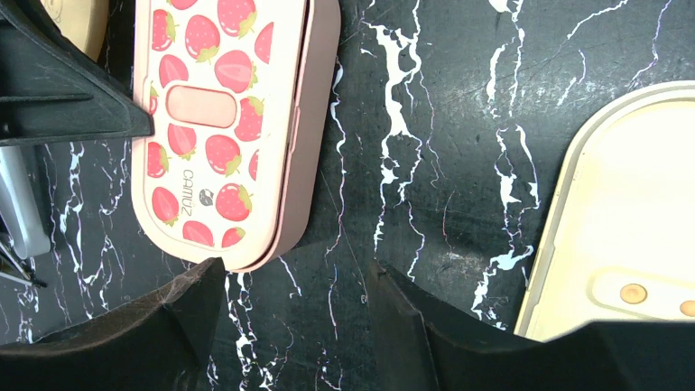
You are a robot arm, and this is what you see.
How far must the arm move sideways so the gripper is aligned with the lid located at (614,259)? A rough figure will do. 6 inches right
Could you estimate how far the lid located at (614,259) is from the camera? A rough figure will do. 7 inches
